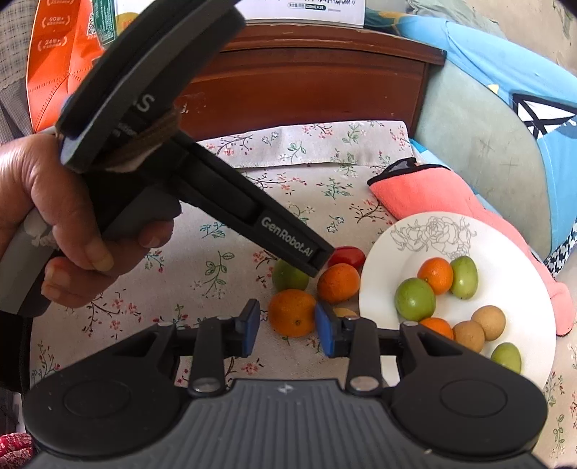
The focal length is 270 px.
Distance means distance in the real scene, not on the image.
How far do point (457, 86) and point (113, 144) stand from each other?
1.478ft

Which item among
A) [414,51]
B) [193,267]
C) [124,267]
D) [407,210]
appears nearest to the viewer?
[124,267]

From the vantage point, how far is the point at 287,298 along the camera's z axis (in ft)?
0.473

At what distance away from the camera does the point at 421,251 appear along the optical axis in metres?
0.217

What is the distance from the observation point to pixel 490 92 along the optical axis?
0.247 meters

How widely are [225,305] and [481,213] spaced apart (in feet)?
0.923

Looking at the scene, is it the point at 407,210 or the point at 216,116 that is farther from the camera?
the point at 216,116

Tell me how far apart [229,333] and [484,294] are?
219 mm

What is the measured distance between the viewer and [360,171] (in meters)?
0.331

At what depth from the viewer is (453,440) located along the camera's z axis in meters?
0.033

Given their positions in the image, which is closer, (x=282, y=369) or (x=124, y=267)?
(x=124, y=267)

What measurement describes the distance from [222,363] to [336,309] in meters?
0.121

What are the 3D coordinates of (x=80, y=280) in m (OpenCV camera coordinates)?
(-0.095, 0.018, 0.098)

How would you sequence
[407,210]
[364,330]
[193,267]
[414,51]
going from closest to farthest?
[364,330] → [193,267] → [407,210] → [414,51]

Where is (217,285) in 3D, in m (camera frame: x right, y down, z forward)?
(-0.053, 0.034, 0.207)

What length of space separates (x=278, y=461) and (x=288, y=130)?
342 mm

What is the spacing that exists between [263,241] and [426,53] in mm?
400

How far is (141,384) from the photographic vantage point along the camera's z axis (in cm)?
5.1

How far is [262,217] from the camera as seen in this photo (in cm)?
10.6

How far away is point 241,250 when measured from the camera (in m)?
0.230

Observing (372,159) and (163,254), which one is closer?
(163,254)

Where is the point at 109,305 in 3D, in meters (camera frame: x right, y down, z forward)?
(-0.148, 0.053, 0.189)

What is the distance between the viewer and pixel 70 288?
0.093 m
